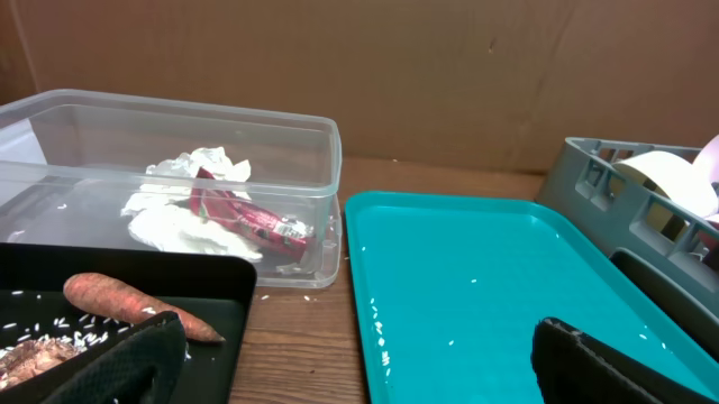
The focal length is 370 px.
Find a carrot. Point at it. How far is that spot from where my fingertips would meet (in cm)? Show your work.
Where the fingertips would meet: pixel (356, 332), depth ≈ 9.5 cm
Carrot: pixel (140, 305), depth ≈ 26.8 cm
Forward = object depth − fingertip depth = 26.8 − 9.5 = 17.3 cm
Right of the fingertips ≈ -16.1 cm
Down from the fingertips ≈ 4.2 cm
Straight-line distance = √(forward² + right² + down²) = √(17.3² + (-16.1)² + 4.2²) = 24.0 cm
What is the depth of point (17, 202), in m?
0.277
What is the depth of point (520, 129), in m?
0.610
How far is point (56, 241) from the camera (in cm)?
30.6
